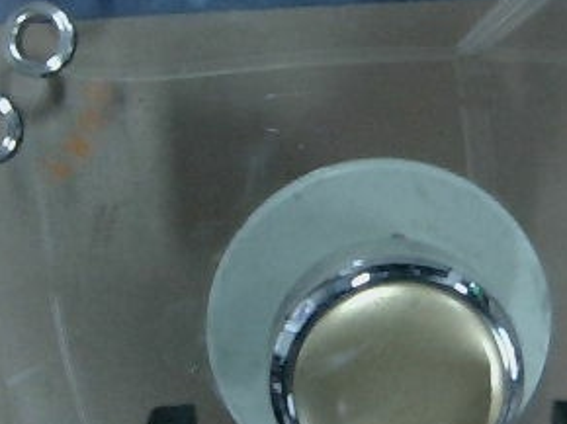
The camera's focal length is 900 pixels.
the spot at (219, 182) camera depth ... 0.215 m
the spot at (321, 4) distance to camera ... 0.205 m
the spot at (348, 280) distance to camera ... 0.160 m
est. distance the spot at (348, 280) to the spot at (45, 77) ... 0.093 m
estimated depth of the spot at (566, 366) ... 0.229 m
